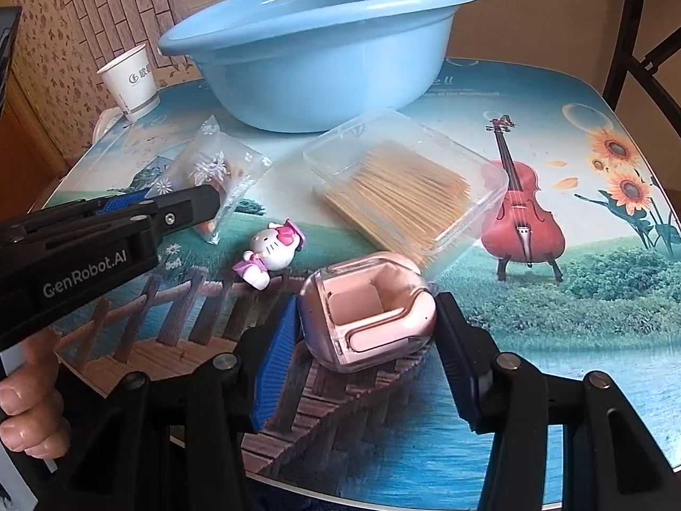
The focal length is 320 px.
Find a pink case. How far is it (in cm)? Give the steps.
Position in the image: (365, 310)
Edge pixels: (303, 329), (431, 293)
Apparent span = sqrt((431 - 303)^2 + (329 - 293)^2) = 133 px
Physical span: about 4.5 cm
Depth = focal length * physical span / apparent span = 320 * 4.5 / 133 = 10.8 cm
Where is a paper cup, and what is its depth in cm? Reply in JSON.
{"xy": [128, 77], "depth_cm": 28.0}
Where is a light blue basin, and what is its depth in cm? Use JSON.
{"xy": [301, 55], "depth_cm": 15.4}
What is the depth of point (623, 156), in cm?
18.1
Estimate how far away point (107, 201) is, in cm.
13.3
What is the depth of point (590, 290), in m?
0.122
